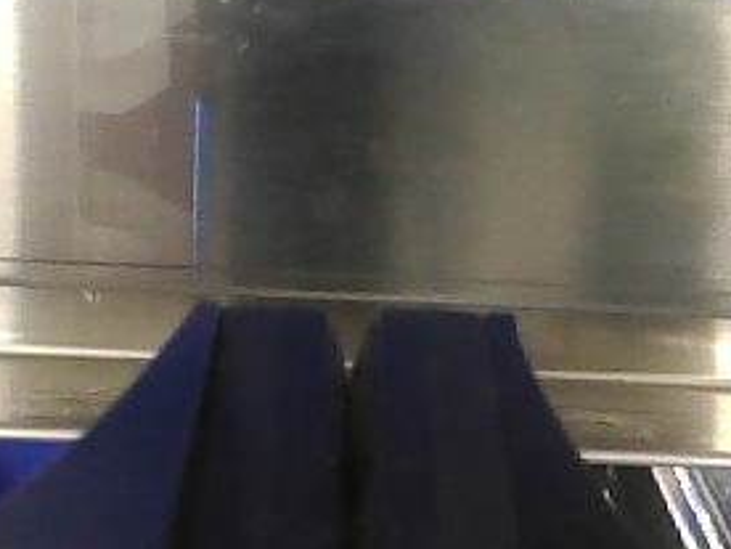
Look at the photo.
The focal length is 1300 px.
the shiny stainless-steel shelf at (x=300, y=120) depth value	0.235 meters
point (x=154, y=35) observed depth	0.230 meters
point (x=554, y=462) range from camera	0.096 meters
